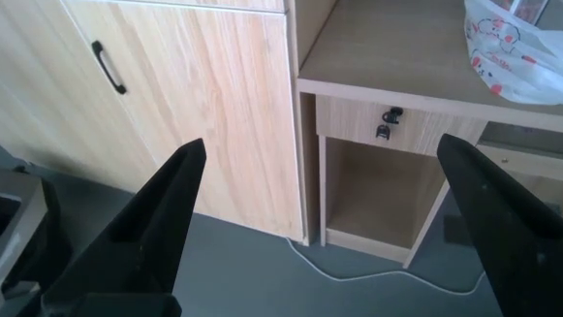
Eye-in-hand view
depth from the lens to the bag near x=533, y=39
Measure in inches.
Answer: 16 inches
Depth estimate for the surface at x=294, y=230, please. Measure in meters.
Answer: 0.92 meters
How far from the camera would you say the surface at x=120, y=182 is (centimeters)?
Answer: 106 centimeters
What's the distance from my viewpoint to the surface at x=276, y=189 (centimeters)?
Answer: 79 centimeters
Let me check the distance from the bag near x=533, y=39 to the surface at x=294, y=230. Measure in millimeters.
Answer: 699 millimeters
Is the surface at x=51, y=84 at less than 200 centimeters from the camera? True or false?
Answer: true
